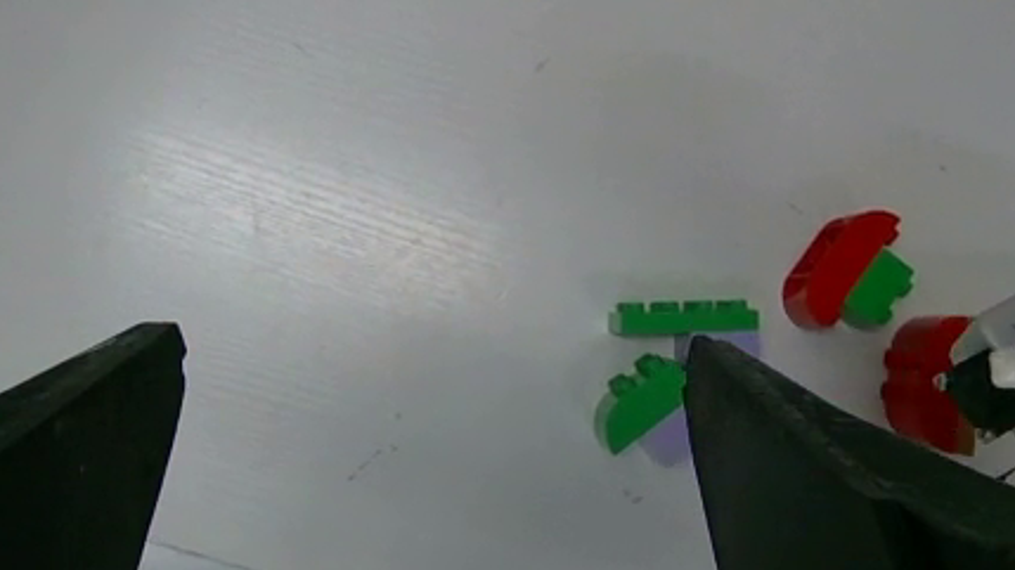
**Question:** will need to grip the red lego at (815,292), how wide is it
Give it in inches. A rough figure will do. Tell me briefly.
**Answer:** Around 1 in across.

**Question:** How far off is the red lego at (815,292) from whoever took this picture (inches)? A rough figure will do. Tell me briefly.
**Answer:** Around 17 in.

